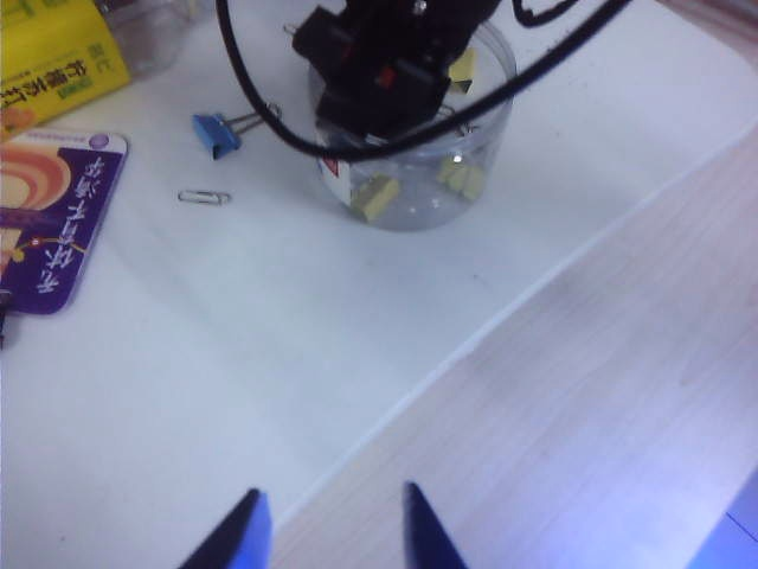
1. Once the image is turned upside down by a half-turn rotation, is the purple card near (59, 172) on the left or right of the paperclip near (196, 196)?
right
2. If grasping right here misses the paperclip, was the gripper too far to the right or left in the camera view?
right
3. During a right-to-left gripper sweep in the camera's view, is the purple card near (59, 172) reached after or before the gripper's present spot?
after
